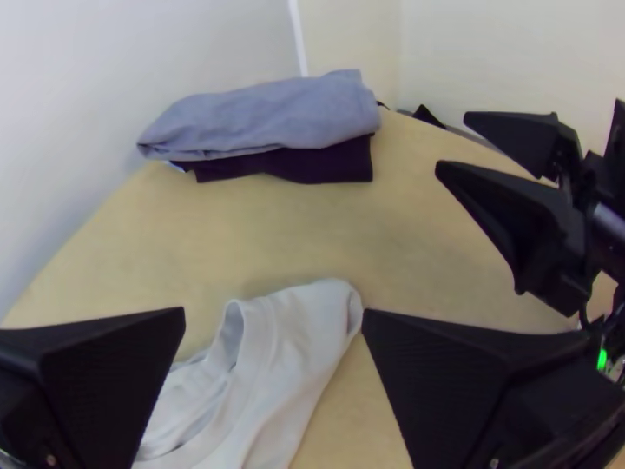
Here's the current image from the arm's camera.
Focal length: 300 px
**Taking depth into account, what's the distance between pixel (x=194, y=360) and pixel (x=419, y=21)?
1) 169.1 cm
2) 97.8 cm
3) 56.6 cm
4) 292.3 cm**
1

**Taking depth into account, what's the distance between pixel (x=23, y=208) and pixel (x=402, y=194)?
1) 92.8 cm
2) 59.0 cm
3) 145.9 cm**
2

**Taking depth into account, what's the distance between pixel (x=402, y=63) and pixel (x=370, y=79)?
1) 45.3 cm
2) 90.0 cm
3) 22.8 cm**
1

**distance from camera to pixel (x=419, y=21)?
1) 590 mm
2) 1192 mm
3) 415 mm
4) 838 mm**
2

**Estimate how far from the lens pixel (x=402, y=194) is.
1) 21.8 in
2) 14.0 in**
2

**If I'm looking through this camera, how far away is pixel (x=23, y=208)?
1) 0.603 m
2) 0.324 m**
2

